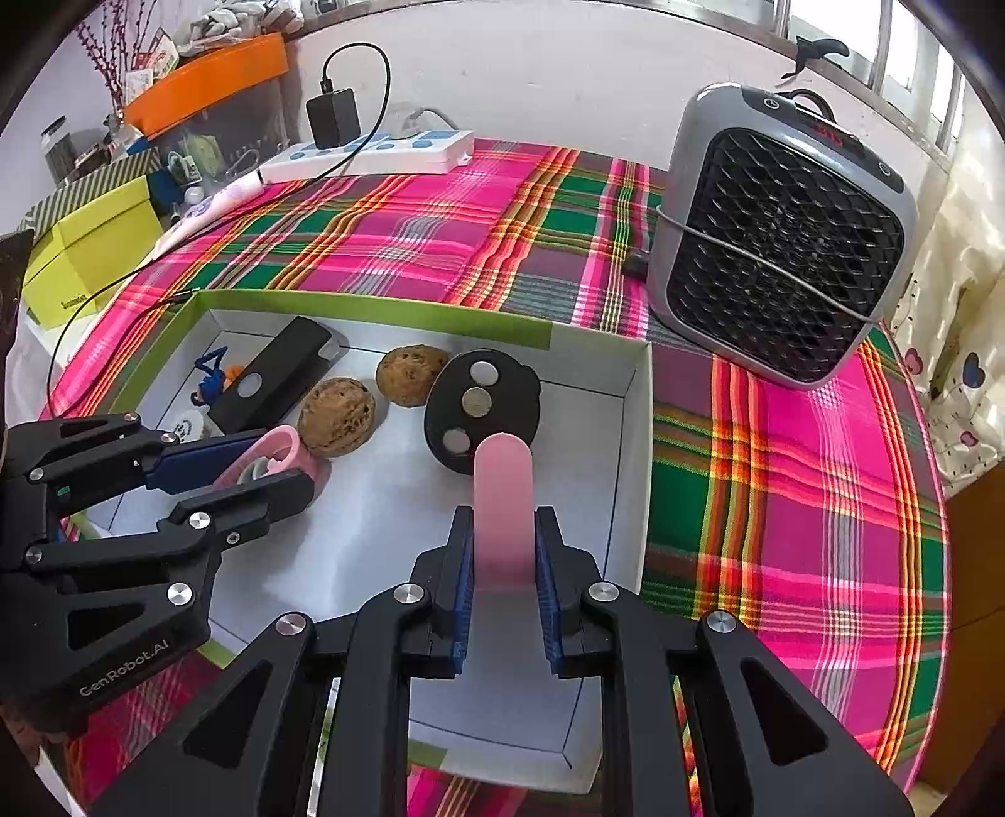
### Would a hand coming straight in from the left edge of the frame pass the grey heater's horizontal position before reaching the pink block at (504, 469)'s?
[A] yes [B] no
[B]

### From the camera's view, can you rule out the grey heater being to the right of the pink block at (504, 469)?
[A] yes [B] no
[B]

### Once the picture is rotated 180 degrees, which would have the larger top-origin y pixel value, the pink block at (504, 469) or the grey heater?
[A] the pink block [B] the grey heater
[B]

